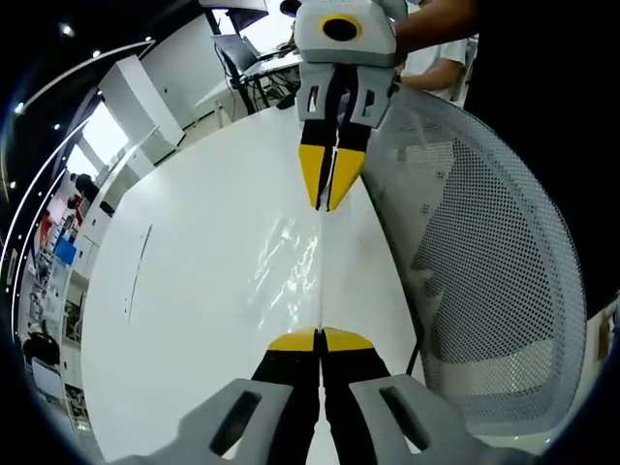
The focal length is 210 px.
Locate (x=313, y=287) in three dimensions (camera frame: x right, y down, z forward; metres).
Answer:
(-0.002, 0.069, 0.256)

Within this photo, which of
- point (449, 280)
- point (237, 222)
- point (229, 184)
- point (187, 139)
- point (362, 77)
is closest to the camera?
point (362, 77)

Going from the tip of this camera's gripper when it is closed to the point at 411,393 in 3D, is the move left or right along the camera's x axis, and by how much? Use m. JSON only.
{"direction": "right", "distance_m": 0.034}

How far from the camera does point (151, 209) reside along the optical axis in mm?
522

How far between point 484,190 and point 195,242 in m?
0.467

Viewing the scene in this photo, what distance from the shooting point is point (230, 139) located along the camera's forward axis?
596 millimetres

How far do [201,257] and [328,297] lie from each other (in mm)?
247

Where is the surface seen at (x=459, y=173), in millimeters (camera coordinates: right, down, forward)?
(157, -64, 175)

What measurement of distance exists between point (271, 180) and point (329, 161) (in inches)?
10.44

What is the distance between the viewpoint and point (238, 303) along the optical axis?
0.880 feet

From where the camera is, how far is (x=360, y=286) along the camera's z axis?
241 mm

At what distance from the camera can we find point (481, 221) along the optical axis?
0.153m

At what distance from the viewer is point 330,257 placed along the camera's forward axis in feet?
0.896

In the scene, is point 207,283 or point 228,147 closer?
point 207,283

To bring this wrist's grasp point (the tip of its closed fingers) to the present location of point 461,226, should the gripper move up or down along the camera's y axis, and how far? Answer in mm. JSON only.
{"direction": "up", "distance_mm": 58}

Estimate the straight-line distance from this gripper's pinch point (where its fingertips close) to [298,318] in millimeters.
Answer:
127

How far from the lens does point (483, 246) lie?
150 mm

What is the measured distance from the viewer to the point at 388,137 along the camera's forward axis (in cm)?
27.1

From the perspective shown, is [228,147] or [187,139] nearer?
[228,147]

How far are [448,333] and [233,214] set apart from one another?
394 millimetres

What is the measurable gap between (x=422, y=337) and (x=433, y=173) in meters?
0.197

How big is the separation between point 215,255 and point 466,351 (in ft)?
1.286

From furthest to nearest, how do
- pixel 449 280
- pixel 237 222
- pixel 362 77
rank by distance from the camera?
pixel 237 222, pixel 449 280, pixel 362 77

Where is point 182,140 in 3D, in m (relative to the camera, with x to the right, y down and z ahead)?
(-2.771, -1.921, 3.312)

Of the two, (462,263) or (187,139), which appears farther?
(187,139)

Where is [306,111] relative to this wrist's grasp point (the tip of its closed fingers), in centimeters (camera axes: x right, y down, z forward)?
(-0.4, -14.8, 2.1)

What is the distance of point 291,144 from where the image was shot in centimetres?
45.6
